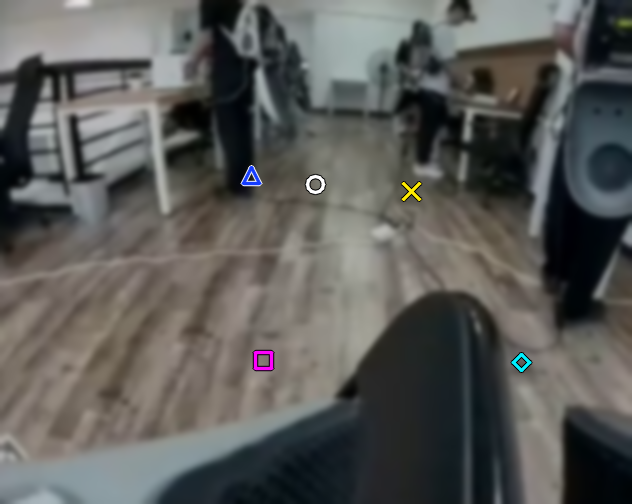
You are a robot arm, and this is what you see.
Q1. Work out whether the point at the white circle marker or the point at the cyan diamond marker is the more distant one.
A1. The point at the white circle marker

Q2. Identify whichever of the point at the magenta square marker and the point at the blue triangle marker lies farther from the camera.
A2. The point at the blue triangle marker

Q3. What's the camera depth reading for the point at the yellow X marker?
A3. Roughly 300 centimetres

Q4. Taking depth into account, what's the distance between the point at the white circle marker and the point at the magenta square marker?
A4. Roughly 209 centimetres

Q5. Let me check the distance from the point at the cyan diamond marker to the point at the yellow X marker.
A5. Roughly 207 centimetres

